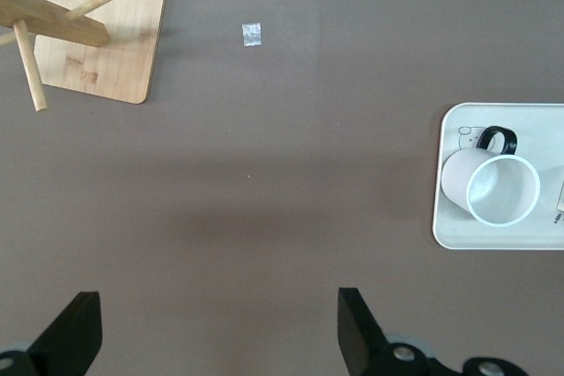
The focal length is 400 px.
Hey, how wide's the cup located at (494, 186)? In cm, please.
roughly 9.5 cm
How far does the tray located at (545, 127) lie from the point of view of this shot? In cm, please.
roughly 57.6 cm
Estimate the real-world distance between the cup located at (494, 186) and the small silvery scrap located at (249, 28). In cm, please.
roughly 42.5 cm
